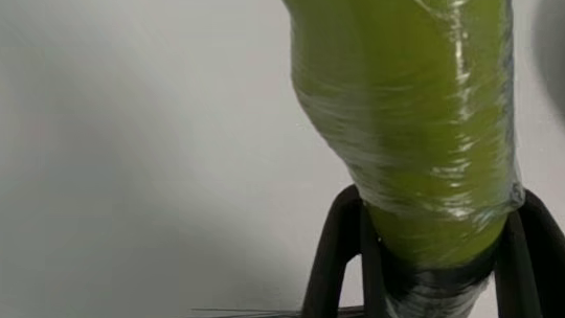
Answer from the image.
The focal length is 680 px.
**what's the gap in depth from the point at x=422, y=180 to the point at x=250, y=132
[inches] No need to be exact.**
6 in

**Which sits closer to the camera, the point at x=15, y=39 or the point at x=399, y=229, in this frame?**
the point at x=399, y=229

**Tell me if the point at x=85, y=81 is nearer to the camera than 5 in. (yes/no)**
no

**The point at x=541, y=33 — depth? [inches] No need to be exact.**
10 in

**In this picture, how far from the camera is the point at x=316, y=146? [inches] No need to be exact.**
10 in

